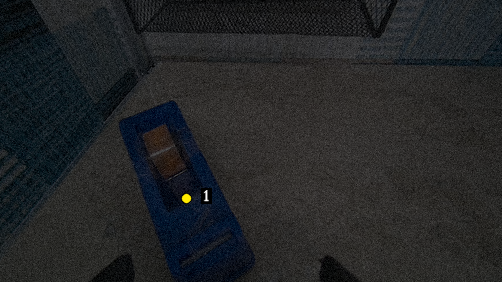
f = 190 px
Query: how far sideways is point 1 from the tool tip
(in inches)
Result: 1.2 inches to the left
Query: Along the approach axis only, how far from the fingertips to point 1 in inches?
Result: about 2.1 inches
